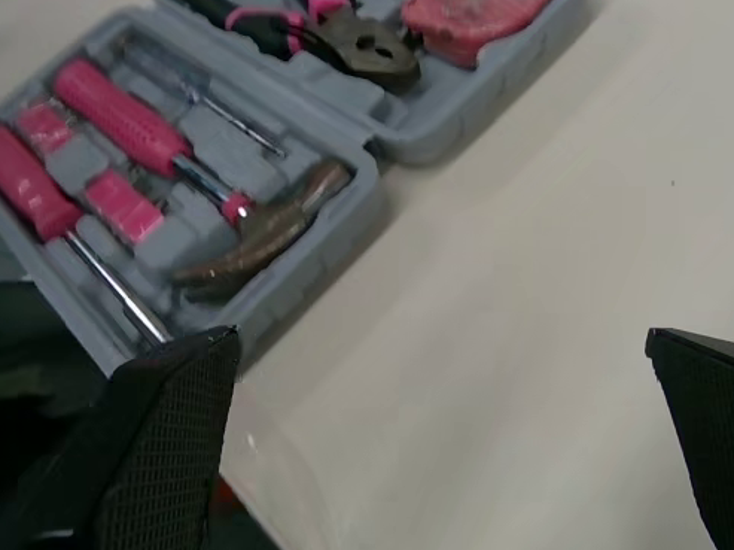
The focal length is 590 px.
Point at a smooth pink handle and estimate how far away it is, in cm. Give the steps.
Pixel: (3, 157)
Edge pixels: (6, 196), (41, 166)
Size in pixels = √((41 − 6)² + (196 − 166)²) = 46 px
Physical size ≈ 1.9 cm
Depth = focal length × physical size / size in pixels = 590 × 1.9 / 46 = 24.4 cm
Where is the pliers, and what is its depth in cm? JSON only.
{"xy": [358, 45], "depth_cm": 25.2}
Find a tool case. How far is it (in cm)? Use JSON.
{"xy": [325, 112], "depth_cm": 24.0}
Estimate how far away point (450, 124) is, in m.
0.223
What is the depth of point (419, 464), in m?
0.177
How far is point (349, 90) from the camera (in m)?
0.244
